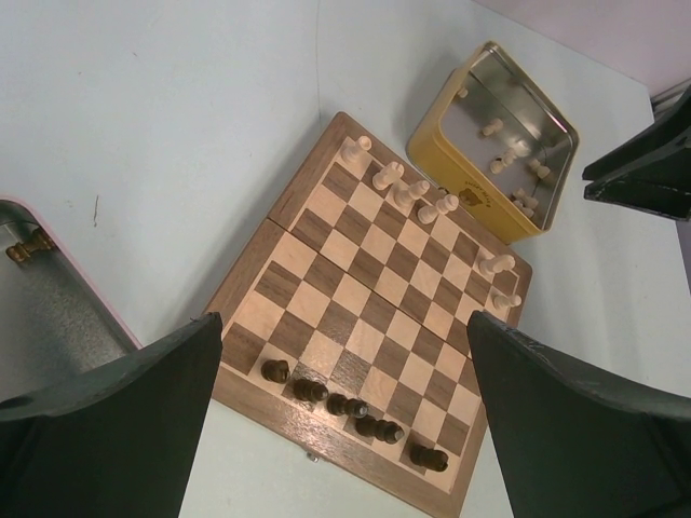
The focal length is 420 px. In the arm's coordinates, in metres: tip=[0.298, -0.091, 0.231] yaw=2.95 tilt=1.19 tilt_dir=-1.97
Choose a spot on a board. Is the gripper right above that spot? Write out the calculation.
Board: pixel (353, 291)
Spot straight below the gripper: (225, 347)
Offset right in the picture: about 0.103 m
Offset up in the picture: about 0.050 m
Picture right, in the arm's axes = (cos(yaw), sin(yaw)) = (cos(2.95), sin(2.95)) = (-0.982, 0.190)
Picture up, in the arm's axes = (-sin(yaw), cos(yaw)) = (-0.190, -0.982)
Move = offset right * picture right + offset up * picture up = 0.103 * (-0.982, 0.190) + 0.050 * (-0.190, -0.982) = (-0.111, -0.030) m
Target = tip + move = (0.298, -0.091) + (-0.111, -0.030) = (0.187, -0.121) m
Length of the move = sqrt((-0.111)^2 + (-0.030)^2) = 0.115 m
Lined up (within 0.02 m)? 0.115 >= 0.02, so no
